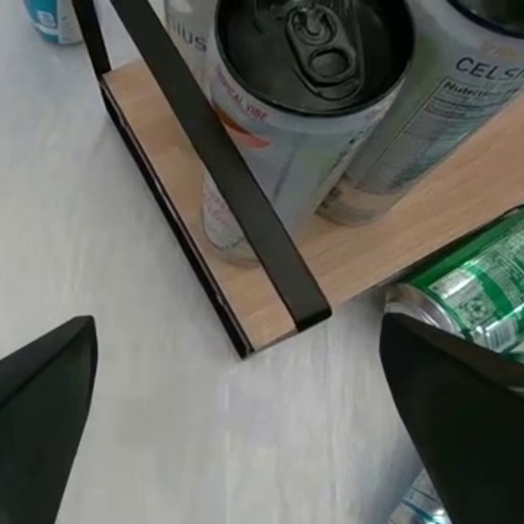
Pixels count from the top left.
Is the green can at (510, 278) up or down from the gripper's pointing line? To aim directly at the green can at (510, 278), the end effector must shift, in its own frame, down.
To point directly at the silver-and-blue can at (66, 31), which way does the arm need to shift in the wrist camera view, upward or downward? Judging by the wrist camera, the tool tip reaches alignment with the silver-and-blue can at (66, 31) by moving up.
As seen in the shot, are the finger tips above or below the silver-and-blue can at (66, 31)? The finger tips appear below the silver-and-blue can at (66, 31) in the shot.
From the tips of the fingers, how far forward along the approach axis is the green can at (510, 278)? The along-axis distance from the fingertips to the green can at (510, 278) works out to 13.4 cm.
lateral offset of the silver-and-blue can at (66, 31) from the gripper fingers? The TCP must translate sideways to align with the silver-and-blue can at (66, 31), by 10.4 cm to the left.
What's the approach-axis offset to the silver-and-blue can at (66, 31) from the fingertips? Ignoring sideways offset, the silver-and-blue can at (66, 31) is ahead of the fingertips along the tool axis by 27.6 cm.
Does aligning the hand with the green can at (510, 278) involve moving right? yes
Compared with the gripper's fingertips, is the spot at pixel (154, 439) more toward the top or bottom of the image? The spot at pixel (154, 439) is closer to the bottom edge than the gripper's fingertips.
